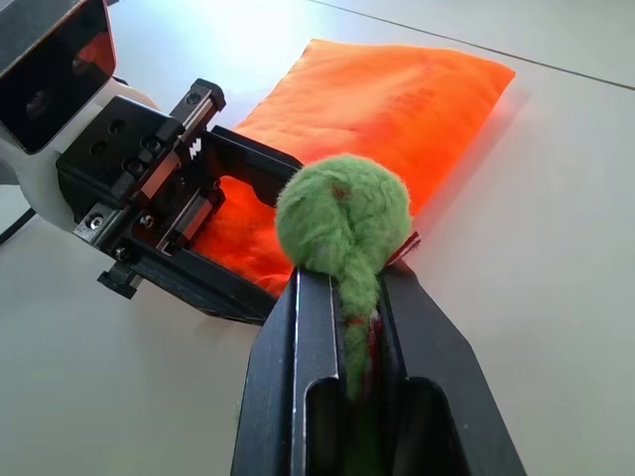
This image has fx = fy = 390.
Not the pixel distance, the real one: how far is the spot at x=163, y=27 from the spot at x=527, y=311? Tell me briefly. roughly 19 in
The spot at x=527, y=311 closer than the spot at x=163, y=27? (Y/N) Y
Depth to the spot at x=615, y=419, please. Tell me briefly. The depth is 5 in.
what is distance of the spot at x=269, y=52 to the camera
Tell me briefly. 14 in.
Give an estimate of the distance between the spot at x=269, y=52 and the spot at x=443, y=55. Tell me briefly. Estimated: 7 in.
